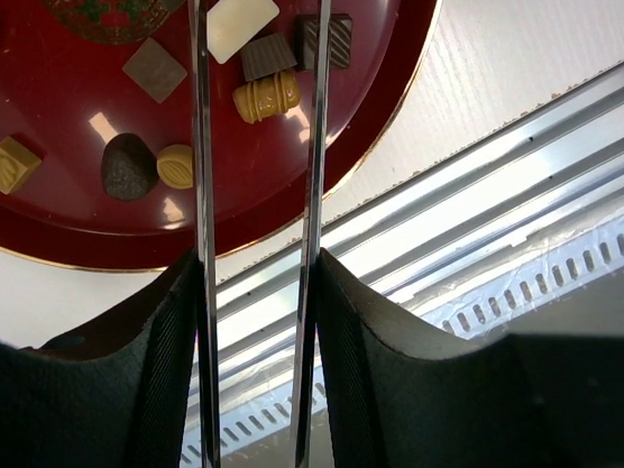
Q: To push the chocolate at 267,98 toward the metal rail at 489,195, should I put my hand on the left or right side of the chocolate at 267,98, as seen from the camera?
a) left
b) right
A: a)
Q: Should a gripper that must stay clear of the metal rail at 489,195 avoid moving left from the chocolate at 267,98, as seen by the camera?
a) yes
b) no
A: b)
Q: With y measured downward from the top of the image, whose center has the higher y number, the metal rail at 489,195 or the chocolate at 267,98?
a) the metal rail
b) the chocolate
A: a)
